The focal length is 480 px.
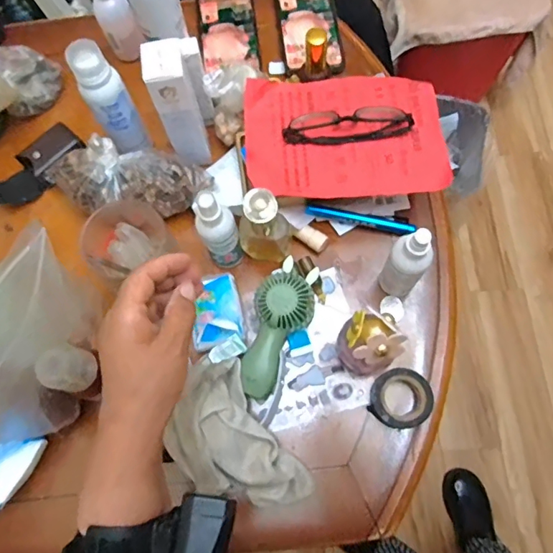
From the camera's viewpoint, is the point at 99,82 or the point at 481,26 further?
the point at 481,26

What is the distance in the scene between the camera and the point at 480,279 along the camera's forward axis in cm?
127.5

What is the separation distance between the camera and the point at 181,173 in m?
0.522

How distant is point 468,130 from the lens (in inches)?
45.99

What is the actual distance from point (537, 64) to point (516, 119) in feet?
0.619

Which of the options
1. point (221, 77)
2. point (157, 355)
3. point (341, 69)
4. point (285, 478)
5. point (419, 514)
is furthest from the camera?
point (419, 514)

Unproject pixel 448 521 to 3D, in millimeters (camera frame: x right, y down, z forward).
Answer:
(391, 556, 1102)

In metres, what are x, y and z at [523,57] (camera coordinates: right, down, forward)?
(0.626, -0.555, 1.222)

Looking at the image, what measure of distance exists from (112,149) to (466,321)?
3.275 feet

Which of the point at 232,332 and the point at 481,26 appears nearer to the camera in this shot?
the point at 232,332

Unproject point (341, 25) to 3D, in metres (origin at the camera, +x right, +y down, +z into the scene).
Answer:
(0.086, -0.335, 0.639)

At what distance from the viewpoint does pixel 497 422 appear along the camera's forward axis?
116.4cm

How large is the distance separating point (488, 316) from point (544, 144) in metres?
0.555

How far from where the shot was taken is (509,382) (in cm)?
118.8

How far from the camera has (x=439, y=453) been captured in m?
1.152

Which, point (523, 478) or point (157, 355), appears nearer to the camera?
point (157, 355)

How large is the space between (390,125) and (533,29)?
2.870 ft

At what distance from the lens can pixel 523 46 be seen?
3.955ft

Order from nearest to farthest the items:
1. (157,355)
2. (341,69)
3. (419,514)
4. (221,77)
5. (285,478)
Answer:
(157,355), (285,478), (221,77), (341,69), (419,514)

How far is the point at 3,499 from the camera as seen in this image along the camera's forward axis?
46.0 centimetres

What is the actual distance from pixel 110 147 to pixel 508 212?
1169 millimetres

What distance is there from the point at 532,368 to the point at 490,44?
851 mm

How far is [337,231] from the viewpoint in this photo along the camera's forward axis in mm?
552
